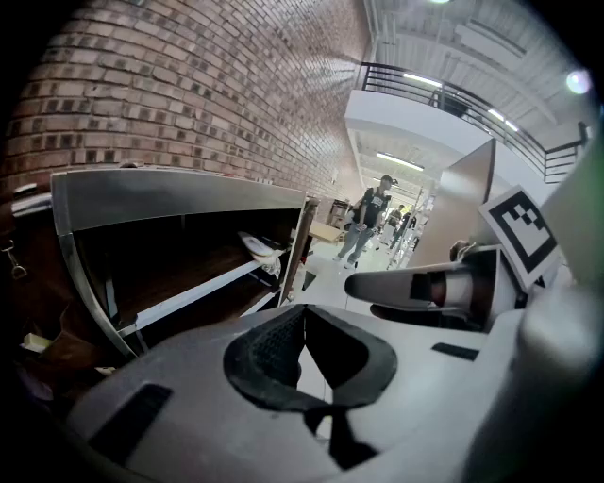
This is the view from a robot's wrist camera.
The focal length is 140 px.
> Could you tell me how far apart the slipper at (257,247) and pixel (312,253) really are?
about 217.7cm
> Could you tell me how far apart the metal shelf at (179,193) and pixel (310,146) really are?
about 161.5cm
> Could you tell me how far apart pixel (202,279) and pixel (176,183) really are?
about 29.9cm
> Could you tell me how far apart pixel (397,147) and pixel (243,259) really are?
about 398.1cm
